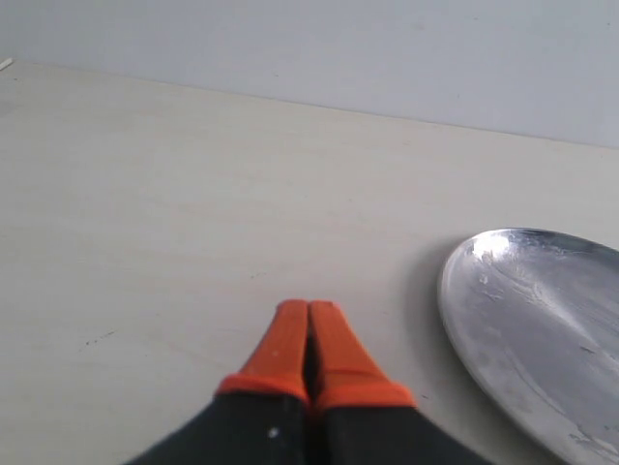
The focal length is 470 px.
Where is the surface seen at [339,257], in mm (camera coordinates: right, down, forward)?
(27, 38, 395)

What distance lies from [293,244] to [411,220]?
0.127 m

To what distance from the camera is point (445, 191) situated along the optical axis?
20.15 inches

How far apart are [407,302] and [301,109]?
34.7 cm

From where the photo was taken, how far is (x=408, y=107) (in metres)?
0.647

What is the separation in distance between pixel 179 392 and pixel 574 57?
599mm

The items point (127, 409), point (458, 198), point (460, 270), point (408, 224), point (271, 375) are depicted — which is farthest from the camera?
point (458, 198)

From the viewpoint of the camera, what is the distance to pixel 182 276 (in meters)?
0.351

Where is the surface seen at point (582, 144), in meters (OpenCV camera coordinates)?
(0.386, -0.093, 0.676)

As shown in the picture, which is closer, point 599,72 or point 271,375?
point 271,375

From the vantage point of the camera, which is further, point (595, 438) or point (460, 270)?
point (460, 270)

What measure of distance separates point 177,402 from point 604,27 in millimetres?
623

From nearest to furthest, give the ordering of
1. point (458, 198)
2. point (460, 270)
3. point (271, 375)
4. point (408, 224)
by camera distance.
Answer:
point (271, 375)
point (460, 270)
point (408, 224)
point (458, 198)

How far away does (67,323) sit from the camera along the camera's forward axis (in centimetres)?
30.3

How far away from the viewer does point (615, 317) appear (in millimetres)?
374

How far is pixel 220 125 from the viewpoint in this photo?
55.9 centimetres

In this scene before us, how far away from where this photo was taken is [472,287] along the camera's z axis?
381 millimetres

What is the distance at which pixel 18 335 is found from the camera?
0.290 meters

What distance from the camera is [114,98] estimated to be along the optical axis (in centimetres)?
57.4

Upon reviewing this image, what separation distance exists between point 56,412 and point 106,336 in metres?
0.052

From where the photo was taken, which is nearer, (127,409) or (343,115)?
(127,409)

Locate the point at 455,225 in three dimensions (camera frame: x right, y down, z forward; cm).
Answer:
(14.2, 1.4, 46.2)

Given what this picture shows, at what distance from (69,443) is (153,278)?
12.2 cm
